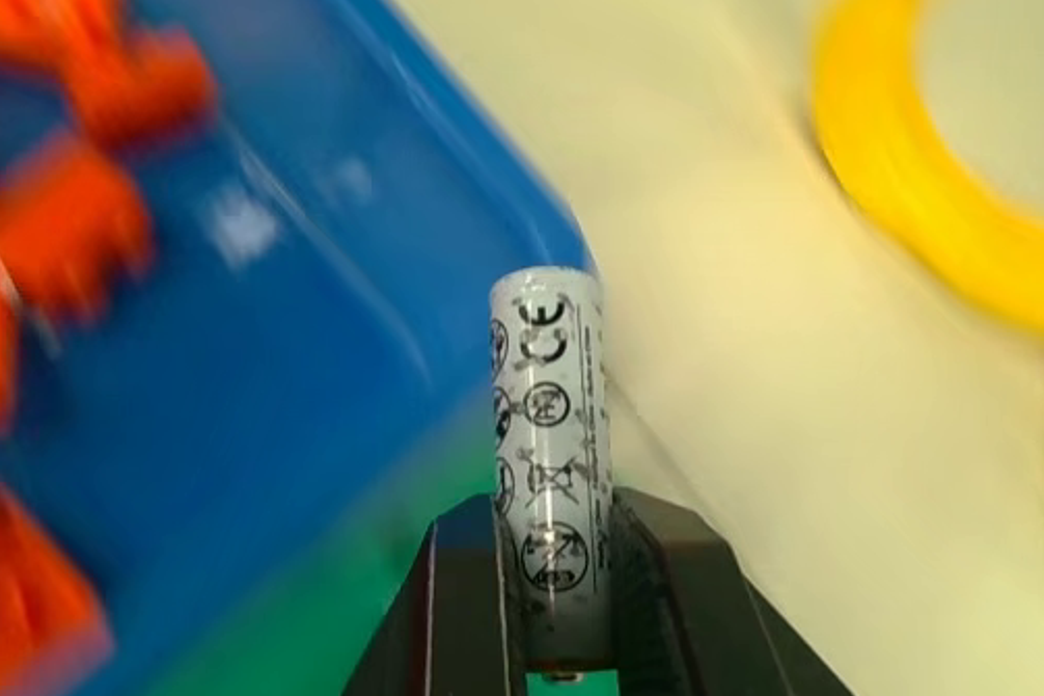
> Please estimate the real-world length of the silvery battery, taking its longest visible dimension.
4.8 cm
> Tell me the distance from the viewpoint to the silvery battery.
9.3 cm
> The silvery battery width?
1.3 cm
